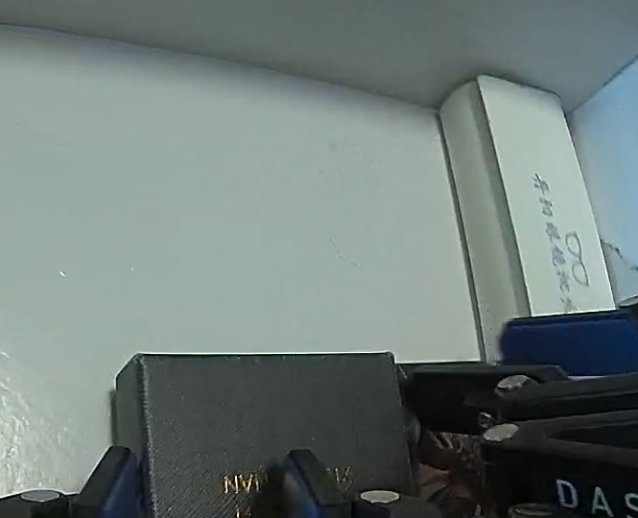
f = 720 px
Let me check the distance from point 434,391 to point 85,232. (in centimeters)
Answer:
11.2 centimetres.
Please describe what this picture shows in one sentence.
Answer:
A dark gray box with gold lettering and a long white box with a drawing of spectacles are seen on a white surface, with black gripper parts and a blue object along the lower edge and right side.
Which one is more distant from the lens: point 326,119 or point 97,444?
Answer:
Point 326,119.
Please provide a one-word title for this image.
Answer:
Boxes
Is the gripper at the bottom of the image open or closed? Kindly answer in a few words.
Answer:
Open, with fingers apart.
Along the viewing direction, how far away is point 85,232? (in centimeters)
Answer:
20.8 centimetres.
